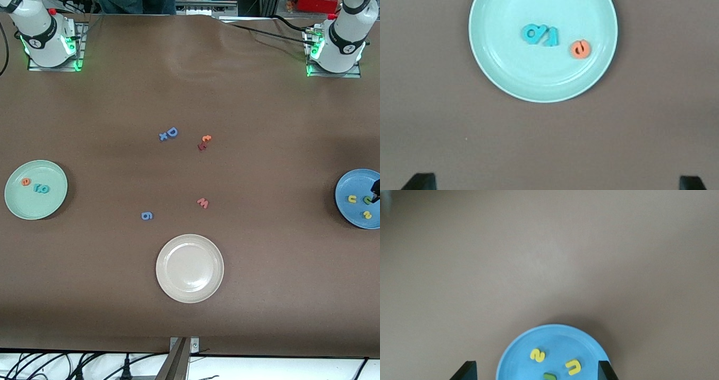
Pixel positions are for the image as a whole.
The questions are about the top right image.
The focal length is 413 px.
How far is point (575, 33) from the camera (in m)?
0.568
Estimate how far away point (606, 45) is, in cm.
56.2
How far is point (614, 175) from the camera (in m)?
0.609
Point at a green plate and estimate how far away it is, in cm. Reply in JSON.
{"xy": [506, 61], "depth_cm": 57.4}
